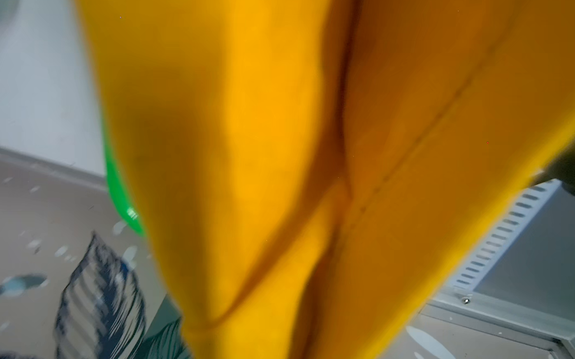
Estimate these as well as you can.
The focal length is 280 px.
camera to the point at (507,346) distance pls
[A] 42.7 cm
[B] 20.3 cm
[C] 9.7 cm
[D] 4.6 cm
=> A
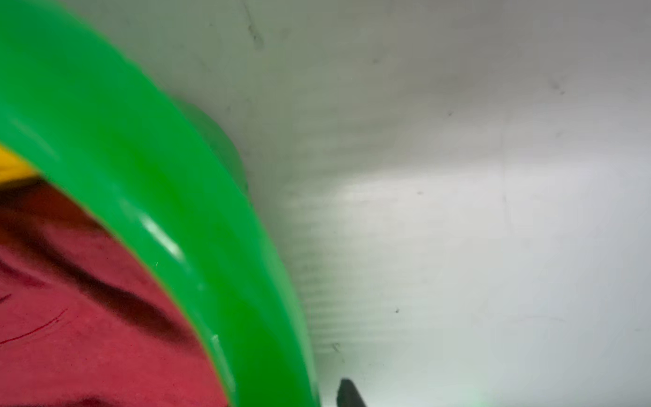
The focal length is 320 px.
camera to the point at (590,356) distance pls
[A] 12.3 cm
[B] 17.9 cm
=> B
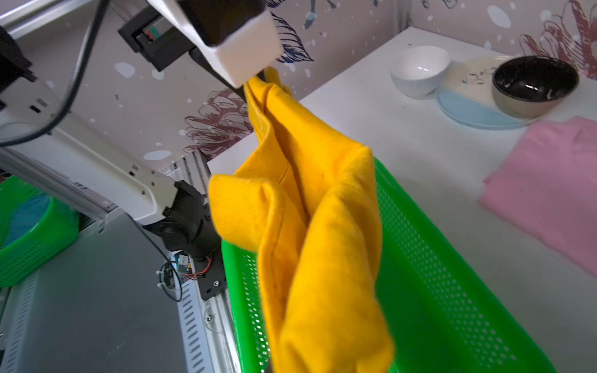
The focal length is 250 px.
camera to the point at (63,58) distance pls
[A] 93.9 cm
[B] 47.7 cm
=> B
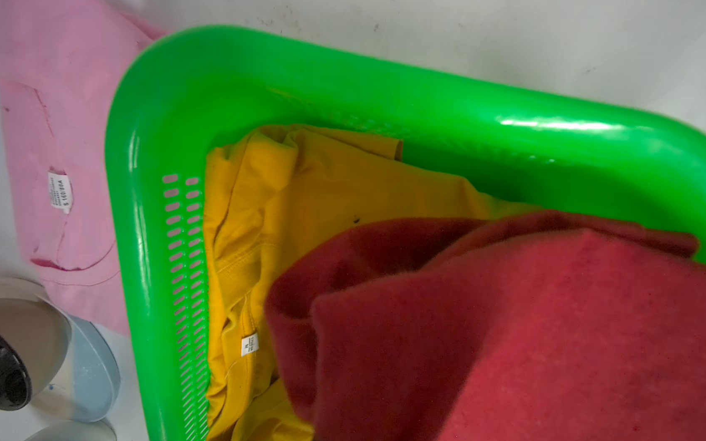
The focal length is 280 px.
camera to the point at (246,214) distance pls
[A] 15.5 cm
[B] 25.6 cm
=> A
